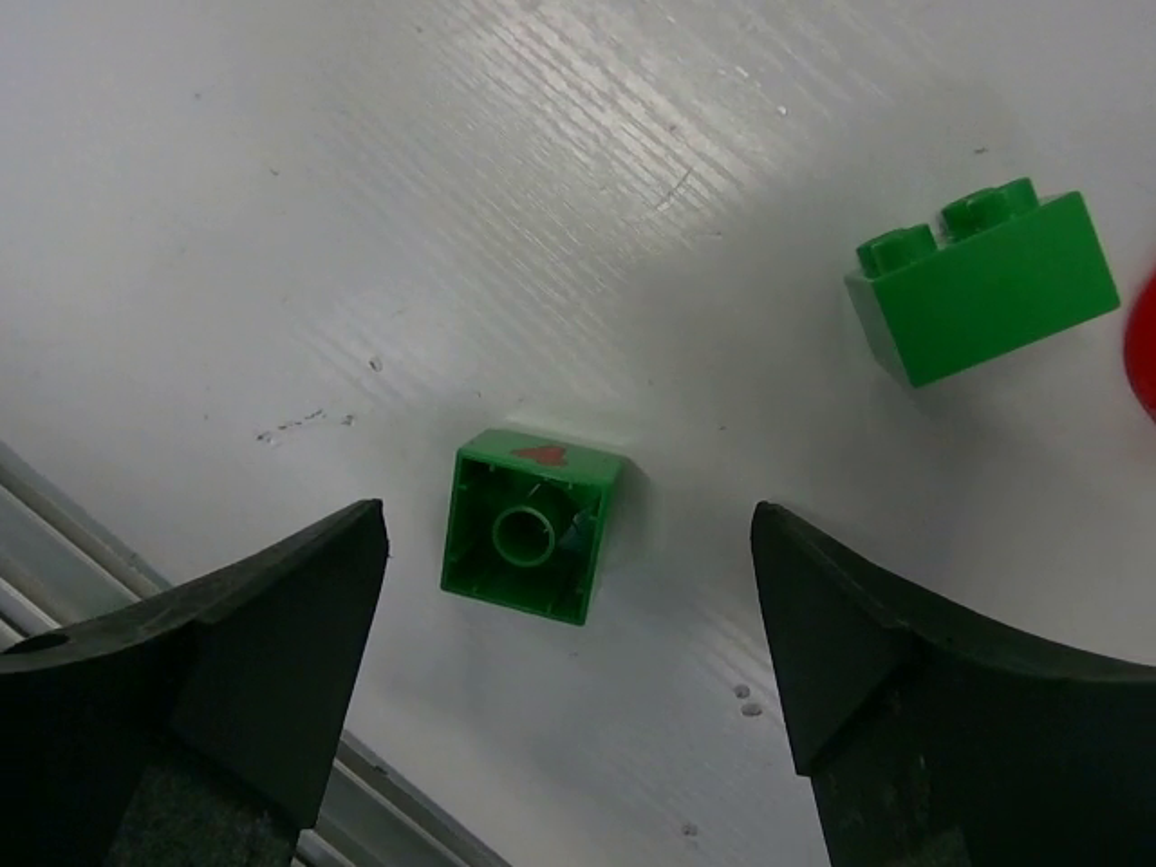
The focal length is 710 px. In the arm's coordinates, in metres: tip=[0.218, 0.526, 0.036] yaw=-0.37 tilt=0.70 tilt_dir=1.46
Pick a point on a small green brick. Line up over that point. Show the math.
Small green brick: at (1017, 271)
Going straight down, the gripper lands at: (566, 519)
Offset right in the picture ~ 0.076 m
Offset up in the picture ~ 0.051 m
Picture right, in the arm's axes = (cos(yaw), sin(yaw)) = (cos(-0.37), sin(-0.37)) = (0.932, -0.362)
Picture up, in the arm's axes = (-sin(yaw), cos(yaw)) = (0.362, 0.932)
Move = offset right * picture right + offset up * picture up = 0.076 * (0.932, -0.362) + 0.051 * (0.362, 0.932) = (0.089, 0.020) m
Target = tip + move = (0.218, 0.526) + (0.089, 0.020) = (0.307, 0.546) m
Distance to move = sqrt(0.089**2 + 0.020**2) = 0.091 m
Lined up before moving (within 0.02 m)? 0.091 >= 0.02, so no
